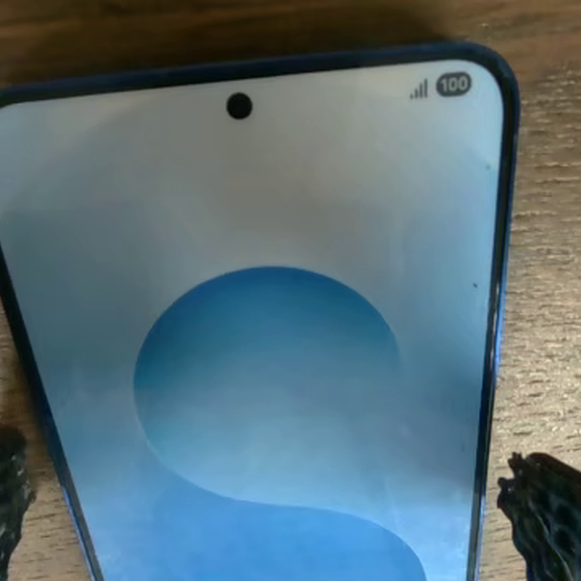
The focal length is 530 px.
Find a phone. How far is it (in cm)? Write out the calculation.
Location: (241, 215)
Opposite edges: (7, 312), (501, 312)
Apparent span = 501 - 7 = 494 px
Physical span ≈ 7.5 cm
Distance = focal length · physical span / apparent span = 530 · 7.5 / 494 = 8.0 cm
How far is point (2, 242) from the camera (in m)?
0.07
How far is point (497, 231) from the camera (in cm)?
7.7
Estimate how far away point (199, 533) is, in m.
0.10
